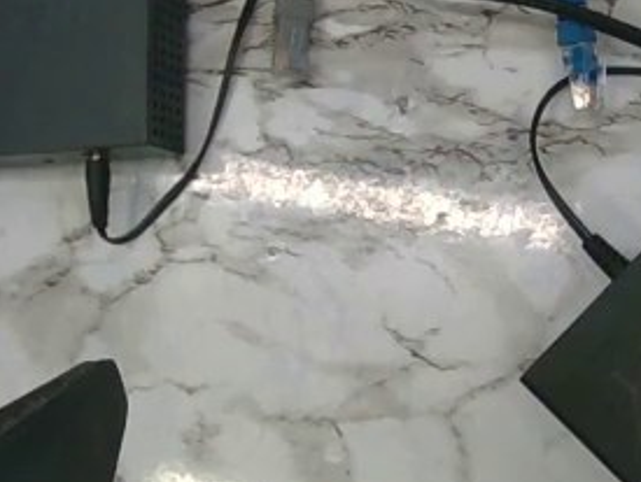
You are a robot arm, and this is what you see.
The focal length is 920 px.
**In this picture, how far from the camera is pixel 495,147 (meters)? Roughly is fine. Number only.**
0.31

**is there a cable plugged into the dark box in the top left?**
yes, a black one

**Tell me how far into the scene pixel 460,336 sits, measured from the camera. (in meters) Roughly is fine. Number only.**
0.31

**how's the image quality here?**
it's a bit soft and low-res, with a strong glare streak across the surface.

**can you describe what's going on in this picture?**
it's a view down onto a white and grey marble-patterned surface with some dark electronics-looking boxes and black cables around the edges. a blue plug with a clear tip and a greyish plug poke in from the top. the middle of the surface is mostly empty apart from a bright streak of reflected light.

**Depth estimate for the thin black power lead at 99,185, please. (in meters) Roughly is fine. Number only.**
0.34

